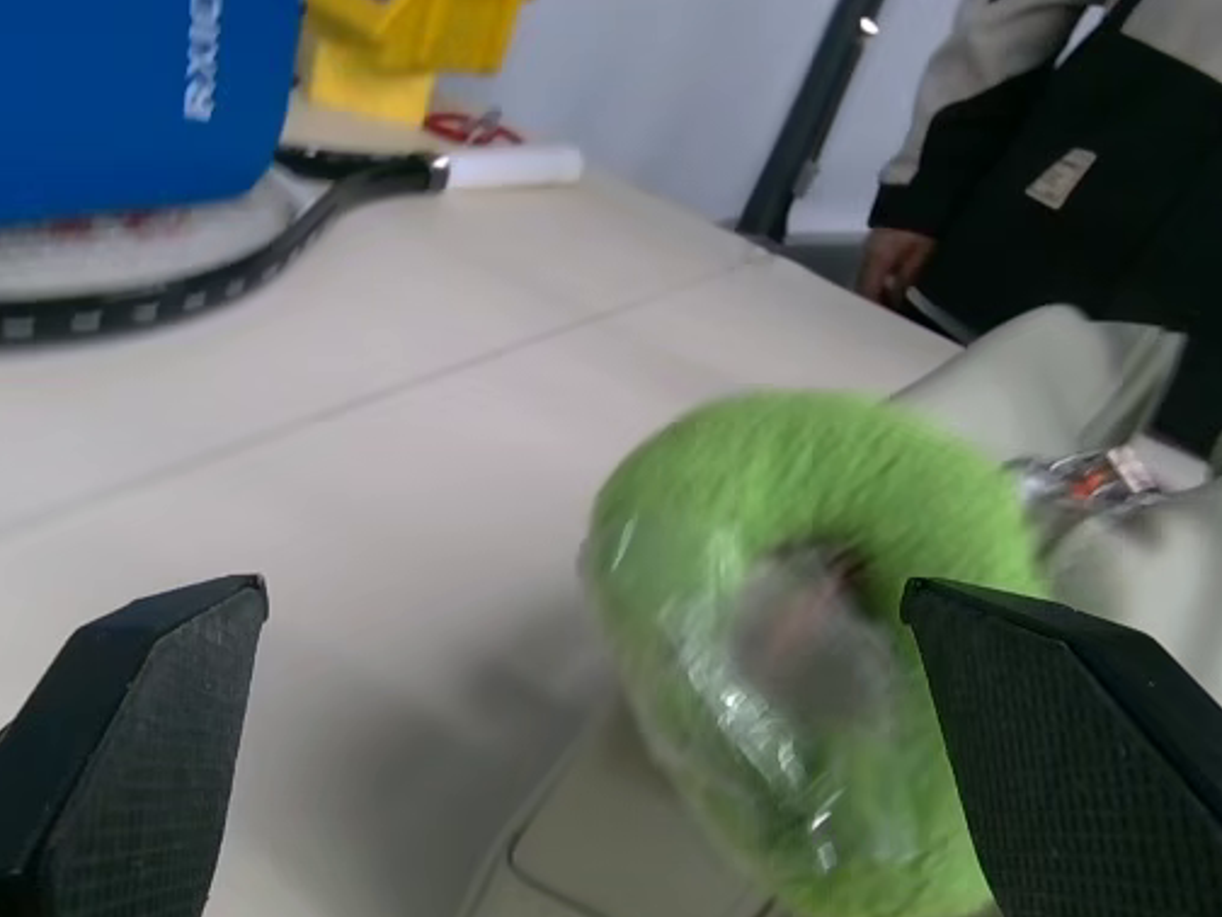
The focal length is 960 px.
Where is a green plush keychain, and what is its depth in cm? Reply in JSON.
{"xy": [837, 804], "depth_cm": 10.5}
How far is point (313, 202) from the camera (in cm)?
52.5
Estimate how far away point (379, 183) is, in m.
0.611
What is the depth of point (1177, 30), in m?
0.758
